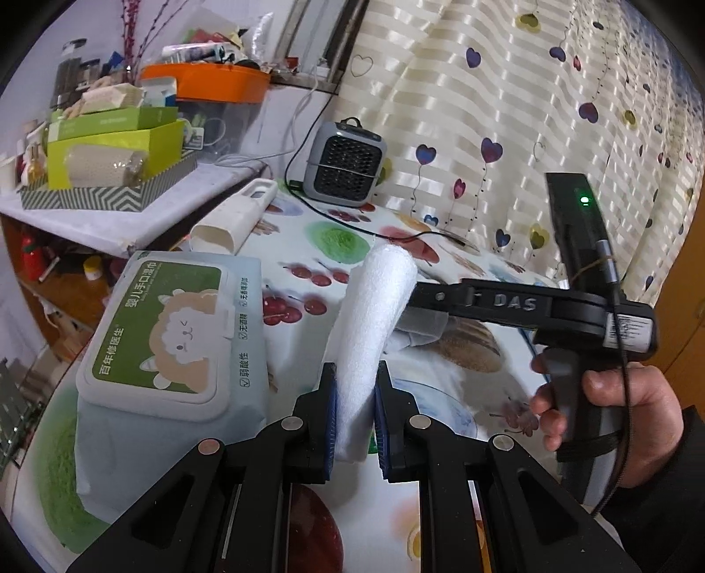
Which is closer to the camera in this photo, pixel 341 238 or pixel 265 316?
pixel 265 316

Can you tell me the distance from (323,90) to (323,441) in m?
0.681

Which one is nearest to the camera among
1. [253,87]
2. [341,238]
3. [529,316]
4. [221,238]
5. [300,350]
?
[529,316]

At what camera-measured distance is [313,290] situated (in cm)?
24.2

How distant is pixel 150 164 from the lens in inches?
10.69

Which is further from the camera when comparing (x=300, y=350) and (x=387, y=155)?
(x=387, y=155)

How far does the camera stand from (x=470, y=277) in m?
0.382

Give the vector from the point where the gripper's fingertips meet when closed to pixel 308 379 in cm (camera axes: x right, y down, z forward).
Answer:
(-2.8, 1.8, 4.2)

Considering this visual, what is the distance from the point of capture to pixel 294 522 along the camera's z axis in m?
0.100

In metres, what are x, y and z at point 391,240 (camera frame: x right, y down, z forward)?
(0.058, -0.085, 0.384)

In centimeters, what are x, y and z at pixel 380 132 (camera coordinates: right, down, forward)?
(6.1, -35.7, 50.2)

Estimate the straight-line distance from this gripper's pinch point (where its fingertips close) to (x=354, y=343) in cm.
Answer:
2.8

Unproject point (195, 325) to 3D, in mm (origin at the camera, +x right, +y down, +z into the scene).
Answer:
(-64, 11, 99)

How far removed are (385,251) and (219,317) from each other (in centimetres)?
8.1

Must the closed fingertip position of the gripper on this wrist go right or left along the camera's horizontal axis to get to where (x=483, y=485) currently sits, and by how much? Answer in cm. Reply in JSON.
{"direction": "right", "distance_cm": 3.9}

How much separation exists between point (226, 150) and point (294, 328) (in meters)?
0.523

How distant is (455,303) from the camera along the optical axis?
143 millimetres

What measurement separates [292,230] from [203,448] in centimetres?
28.6

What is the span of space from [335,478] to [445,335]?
0.564 feet

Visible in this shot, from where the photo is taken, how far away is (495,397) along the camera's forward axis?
0.206 m

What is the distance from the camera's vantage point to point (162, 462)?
6.2 cm

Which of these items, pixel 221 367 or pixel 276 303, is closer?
pixel 221 367

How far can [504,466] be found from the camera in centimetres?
5.4

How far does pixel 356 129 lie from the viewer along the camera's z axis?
359 mm

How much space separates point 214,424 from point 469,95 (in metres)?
0.675

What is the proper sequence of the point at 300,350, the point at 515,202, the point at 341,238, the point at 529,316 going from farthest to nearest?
1. the point at 515,202
2. the point at 341,238
3. the point at 300,350
4. the point at 529,316

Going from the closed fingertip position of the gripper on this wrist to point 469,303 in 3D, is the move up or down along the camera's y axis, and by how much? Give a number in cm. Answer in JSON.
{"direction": "up", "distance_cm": 3.3}
